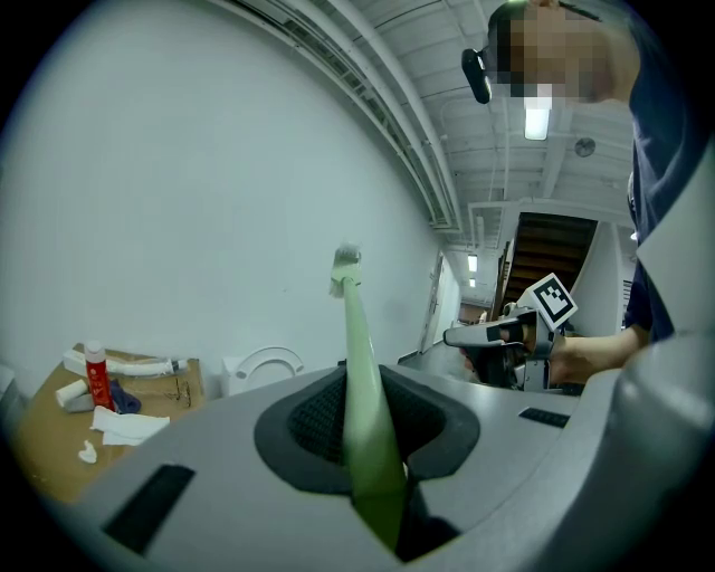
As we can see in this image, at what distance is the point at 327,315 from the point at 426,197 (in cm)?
181.9

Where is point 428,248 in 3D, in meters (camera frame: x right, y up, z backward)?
(1.157, 0.606, -2.625)

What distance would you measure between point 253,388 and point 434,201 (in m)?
2.640

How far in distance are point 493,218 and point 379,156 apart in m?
2.211

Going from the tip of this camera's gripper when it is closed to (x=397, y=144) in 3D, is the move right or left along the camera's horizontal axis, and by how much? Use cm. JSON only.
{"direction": "right", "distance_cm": 34.6}

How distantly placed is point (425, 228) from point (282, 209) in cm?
220.1

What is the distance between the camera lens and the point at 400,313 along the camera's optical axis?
2.067 metres

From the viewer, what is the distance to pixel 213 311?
1.963 feet

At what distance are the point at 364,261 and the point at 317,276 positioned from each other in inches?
19.01

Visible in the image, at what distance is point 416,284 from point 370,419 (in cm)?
244.4

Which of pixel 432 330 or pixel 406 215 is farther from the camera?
pixel 432 330

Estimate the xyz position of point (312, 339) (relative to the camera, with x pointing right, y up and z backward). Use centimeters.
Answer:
(-29.6, -34.9, -104.8)

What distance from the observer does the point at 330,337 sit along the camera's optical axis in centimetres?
117.6

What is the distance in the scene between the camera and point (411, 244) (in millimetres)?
2071

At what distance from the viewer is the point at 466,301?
15.152 feet

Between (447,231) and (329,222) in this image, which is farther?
(447,231)

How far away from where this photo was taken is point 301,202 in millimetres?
862

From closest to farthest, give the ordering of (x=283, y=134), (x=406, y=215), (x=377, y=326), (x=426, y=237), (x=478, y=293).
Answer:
(x=283, y=134), (x=377, y=326), (x=406, y=215), (x=426, y=237), (x=478, y=293)

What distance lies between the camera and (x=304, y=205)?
0.882 metres

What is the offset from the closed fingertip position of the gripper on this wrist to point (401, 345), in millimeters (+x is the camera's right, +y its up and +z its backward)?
(605, -798, -2151)

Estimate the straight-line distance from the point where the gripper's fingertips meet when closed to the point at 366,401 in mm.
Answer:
33

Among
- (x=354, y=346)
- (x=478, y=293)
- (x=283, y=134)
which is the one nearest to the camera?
(x=354, y=346)

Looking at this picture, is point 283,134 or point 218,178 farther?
point 283,134

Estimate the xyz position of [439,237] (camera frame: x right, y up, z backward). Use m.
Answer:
(1.602, 0.944, -3.066)

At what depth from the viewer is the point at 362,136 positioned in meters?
1.138

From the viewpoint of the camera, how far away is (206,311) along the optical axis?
0.572m

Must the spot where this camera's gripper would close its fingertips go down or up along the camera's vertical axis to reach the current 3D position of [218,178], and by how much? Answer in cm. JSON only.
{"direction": "up", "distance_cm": 50.9}
